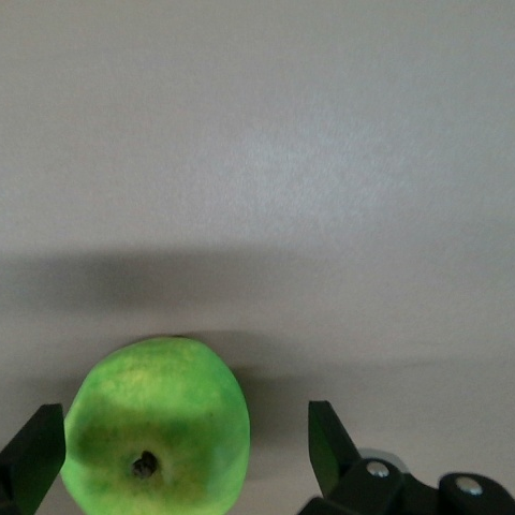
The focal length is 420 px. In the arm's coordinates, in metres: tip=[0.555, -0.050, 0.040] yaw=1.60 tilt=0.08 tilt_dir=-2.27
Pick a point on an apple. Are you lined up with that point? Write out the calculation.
Apple: at (158, 424)
Spot straight below the gripper: (186, 410)
Error right in the picture ≈ -0.007 m
Error up in the picture ≈ 0.003 m
Picture right, in the arm's axes = (cos(yaw), sin(yaw)) = (cos(1.60), sin(1.60)) = (-0.029, 1.000)
Picture up, in the arm's axes = (-sin(yaw), cos(yaw)) = (-1.000, -0.029)
Move = error right * picture right + error up * picture up = -0.007 * (-0.029, 1.000) + 0.003 * (-1.000, -0.029) = (-0.003, -0.007) m
Goal = tip + move = (0.555, -0.050) + (-0.003, -0.007) = (0.552, -0.057) m
Distance to move = sqrt((-0.003)^2 + (-0.007)^2) = 0.008 m
Lined up (within 0.02 m)? 0.008 < 0.02, so yes
